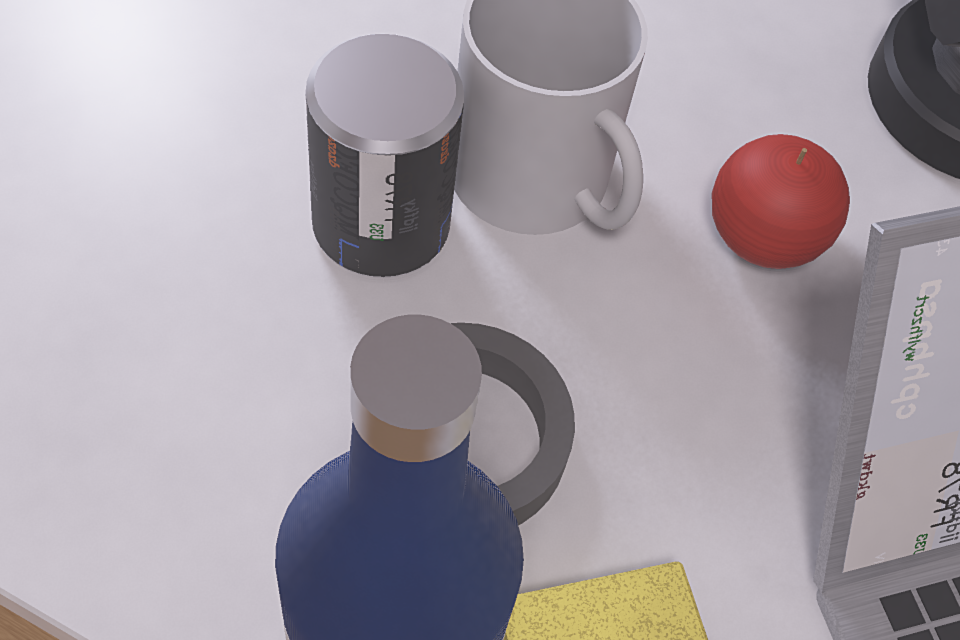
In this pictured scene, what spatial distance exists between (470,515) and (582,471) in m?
0.270

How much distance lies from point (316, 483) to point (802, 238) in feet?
1.154

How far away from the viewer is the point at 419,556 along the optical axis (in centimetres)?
33.4

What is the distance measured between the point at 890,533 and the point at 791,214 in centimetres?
16.6

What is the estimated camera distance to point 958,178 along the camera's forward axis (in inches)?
28.32

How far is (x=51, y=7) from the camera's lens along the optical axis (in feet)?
2.407

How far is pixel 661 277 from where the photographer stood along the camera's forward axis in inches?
26.39

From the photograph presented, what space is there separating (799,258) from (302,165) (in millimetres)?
273

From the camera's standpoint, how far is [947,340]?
505 millimetres

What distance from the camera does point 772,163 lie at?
63.5cm

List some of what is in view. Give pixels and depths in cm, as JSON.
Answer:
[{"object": "mug", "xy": [544, 134], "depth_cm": 60.6}]

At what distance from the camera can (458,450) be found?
0.299 metres

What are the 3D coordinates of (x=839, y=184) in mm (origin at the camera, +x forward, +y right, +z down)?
(638, 184, -69)

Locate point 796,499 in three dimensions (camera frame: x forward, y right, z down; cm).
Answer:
(60.8, 15.5, 8.8)

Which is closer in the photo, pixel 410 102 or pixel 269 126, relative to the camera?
pixel 410 102

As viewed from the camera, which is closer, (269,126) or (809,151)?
(809,151)

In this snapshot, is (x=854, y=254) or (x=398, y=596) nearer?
(x=398, y=596)

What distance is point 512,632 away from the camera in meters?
0.534
